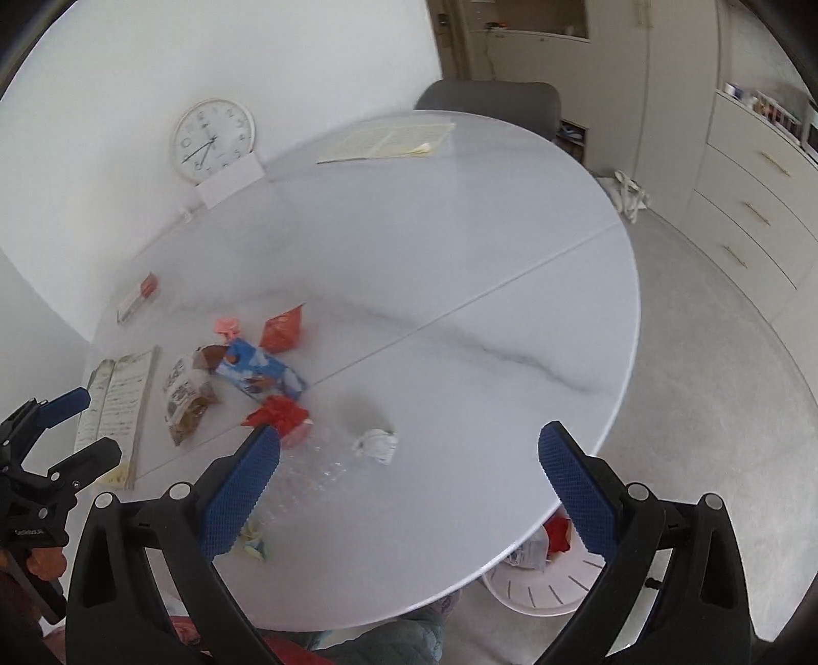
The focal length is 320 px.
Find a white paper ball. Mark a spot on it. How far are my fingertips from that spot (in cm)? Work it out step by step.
Where the fingertips would meet: pixel (410, 424), depth ≈ 12.9 cm
White paper ball: pixel (377, 445), depth ≈ 24.6 cm
Forward = object depth - fingertip depth = 24.6 - 12.9 = 11.7 cm
Right of the fingertips ≈ -2.7 cm
Down from the fingertips ≈ 5.2 cm
Straight-line distance = √(forward² + right² + down²) = √(11.7² + (-2.7)² + 5.2²) = 13.1 cm
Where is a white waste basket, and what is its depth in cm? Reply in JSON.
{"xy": [542, 583], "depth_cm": 40.9}
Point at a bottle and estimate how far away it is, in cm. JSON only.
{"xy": [322, 468], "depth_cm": 27.5}
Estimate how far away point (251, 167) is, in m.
0.69
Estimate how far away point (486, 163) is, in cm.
51.7
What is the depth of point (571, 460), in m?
0.08
